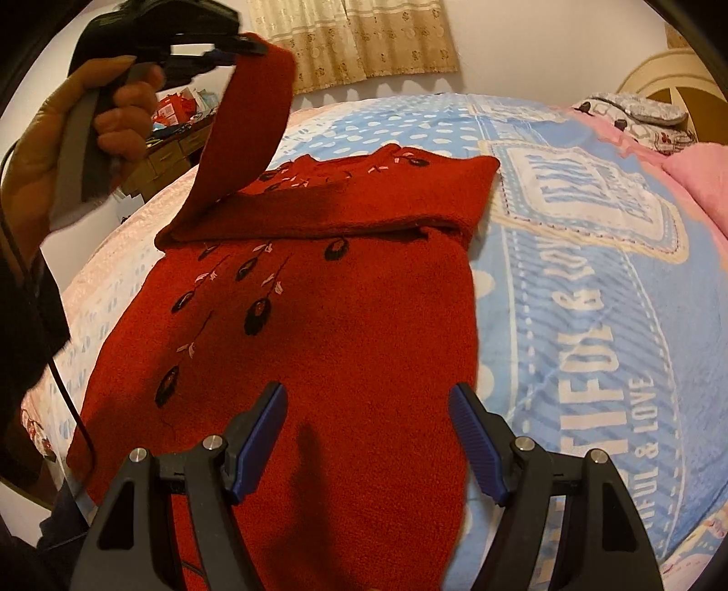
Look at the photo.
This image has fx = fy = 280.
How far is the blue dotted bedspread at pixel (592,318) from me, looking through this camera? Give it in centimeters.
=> 13.4
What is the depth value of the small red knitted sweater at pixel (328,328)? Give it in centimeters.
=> 16.2
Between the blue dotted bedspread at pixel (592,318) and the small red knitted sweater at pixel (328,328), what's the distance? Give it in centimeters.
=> 16.7
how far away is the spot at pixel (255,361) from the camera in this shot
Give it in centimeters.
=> 15.7
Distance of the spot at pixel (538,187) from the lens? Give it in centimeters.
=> 24.9
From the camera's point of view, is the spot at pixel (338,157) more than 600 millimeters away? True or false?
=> False.
